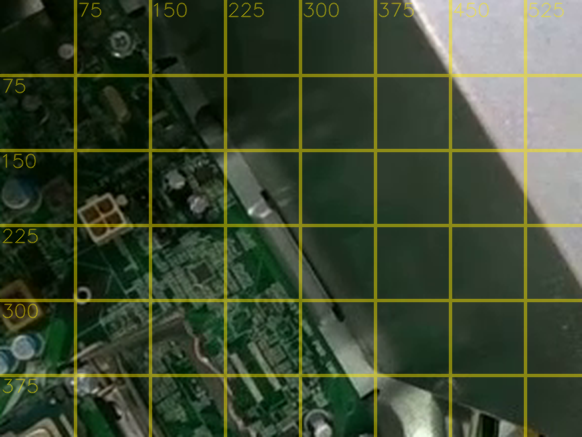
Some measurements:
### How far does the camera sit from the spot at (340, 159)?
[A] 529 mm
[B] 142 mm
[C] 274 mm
[B] 142 mm

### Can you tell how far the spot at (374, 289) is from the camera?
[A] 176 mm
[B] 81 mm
[A] 176 mm

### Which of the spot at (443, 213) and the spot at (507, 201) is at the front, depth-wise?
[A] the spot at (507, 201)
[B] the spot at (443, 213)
[A] the spot at (507, 201)

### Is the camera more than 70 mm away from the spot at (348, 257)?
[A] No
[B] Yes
[B] Yes

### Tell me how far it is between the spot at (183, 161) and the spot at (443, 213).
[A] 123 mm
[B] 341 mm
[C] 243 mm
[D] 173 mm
[A] 123 mm

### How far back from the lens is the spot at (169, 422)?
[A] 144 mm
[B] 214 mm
[B] 214 mm

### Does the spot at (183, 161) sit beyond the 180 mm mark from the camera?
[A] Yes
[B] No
[A] Yes

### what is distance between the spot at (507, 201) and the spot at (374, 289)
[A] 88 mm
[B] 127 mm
[A] 88 mm

